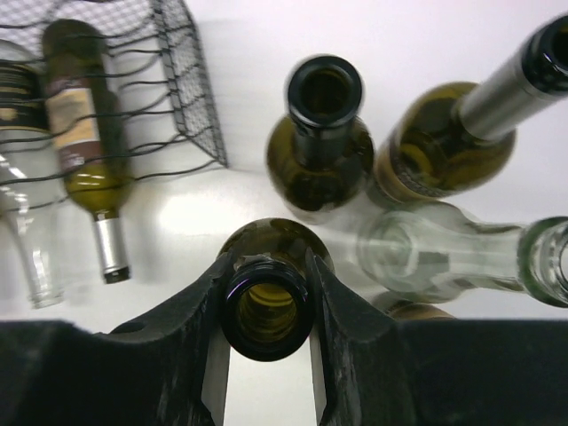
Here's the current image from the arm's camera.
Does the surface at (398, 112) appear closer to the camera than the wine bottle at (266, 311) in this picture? no
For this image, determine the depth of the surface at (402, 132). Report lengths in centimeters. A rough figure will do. That's 24 centimeters.
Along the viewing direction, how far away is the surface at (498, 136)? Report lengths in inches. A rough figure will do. Depth: 7 inches.
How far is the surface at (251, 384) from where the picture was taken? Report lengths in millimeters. The camera is 406 millimeters from the surface at (251, 384).
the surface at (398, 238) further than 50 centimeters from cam no
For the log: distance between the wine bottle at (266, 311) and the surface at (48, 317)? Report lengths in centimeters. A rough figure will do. 43 centimeters
